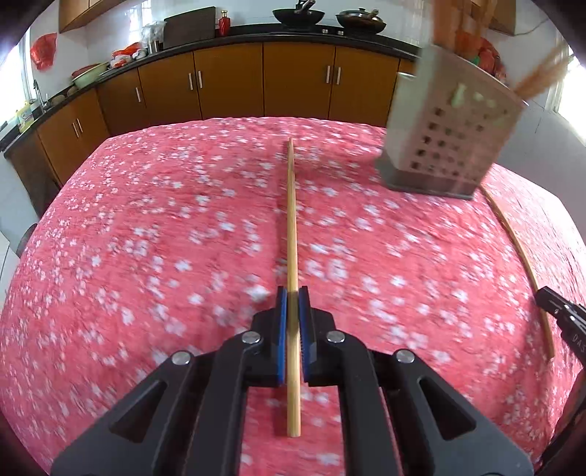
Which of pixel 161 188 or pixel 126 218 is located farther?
pixel 161 188

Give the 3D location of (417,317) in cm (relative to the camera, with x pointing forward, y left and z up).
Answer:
(12.4, -8.1, -5.1)

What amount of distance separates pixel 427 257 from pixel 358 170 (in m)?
0.113

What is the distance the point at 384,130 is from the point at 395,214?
7.17 inches

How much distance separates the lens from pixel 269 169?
211mm

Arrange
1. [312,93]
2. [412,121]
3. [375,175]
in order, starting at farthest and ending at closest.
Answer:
1. [312,93]
2. [375,175]
3. [412,121]

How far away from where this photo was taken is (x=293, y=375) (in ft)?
0.325

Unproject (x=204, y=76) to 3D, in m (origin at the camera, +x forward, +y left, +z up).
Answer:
(0.939, 0.485, 0.901)

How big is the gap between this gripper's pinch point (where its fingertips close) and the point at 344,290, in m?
0.034

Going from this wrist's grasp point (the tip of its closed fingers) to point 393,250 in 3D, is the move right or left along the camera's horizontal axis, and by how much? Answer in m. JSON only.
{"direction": "right", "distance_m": 0.076}

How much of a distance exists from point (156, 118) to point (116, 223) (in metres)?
1.383

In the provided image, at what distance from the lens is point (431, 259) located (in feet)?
0.499

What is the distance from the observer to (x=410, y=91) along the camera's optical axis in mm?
137

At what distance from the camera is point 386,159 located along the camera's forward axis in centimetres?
20.4

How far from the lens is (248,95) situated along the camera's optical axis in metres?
1.069

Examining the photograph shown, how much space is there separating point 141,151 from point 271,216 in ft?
0.732

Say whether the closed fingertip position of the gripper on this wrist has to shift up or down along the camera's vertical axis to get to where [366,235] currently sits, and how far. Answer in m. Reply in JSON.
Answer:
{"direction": "up", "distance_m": 0.038}

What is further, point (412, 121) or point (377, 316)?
point (412, 121)

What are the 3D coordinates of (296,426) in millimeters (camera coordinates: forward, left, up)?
(83, -2, -93)

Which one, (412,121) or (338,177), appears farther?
(338,177)

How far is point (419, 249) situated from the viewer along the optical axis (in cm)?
15.8

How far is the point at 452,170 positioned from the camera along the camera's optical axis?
0.178m

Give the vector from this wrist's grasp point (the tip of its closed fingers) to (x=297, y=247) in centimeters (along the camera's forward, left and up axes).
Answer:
(2.5, -0.4, 2.9)

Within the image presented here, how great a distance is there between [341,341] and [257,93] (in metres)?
1.327

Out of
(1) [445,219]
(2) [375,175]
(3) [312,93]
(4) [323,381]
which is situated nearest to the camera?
(4) [323,381]

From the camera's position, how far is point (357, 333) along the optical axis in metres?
0.119

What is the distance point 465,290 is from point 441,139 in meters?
0.130
